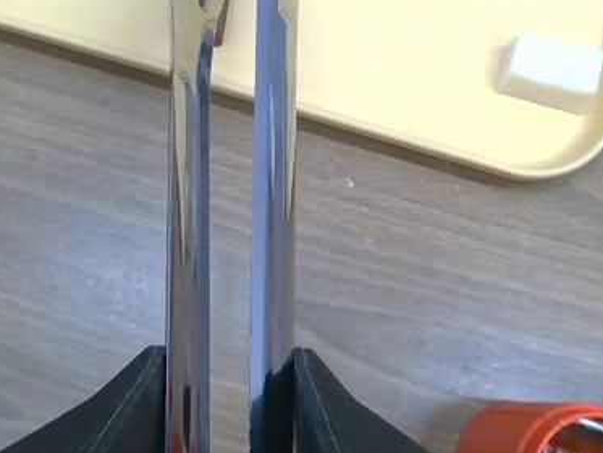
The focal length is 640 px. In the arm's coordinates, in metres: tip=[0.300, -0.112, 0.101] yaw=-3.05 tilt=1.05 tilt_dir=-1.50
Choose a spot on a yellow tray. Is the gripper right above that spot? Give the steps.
Yellow tray: pixel (408, 18)
Going straight down, the gripper lands at: (233, 378)
Offset right in the picture ≈ 0.070 m
Offset up in the picture ≈ 0.143 m
Picture right, in the arm's axes = (cos(yaw), sin(yaw)) = (cos(-3.05), sin(-3.05)) = (-0.996, -0.091)
Picture up, in the arm's axes = (-sin(yaw), cos(yaw)) = (0.091, -0.996)
Move = offset right × picture right + offset up × picture up = 0.070 × (-0.996, -0.091) + 0.143 × (0.091, -0.996) = (-0.057, -0.149) m
Target = tip + move = (0.300, -0.112) + (-0.057, -0.149) = (0.243, -0.261) m
Distance to move = √((-0.057)² + (-0.149)²) = 0.160 m
Lined up (within 0.02 m)? 0.160 ≥ 0.02, so no
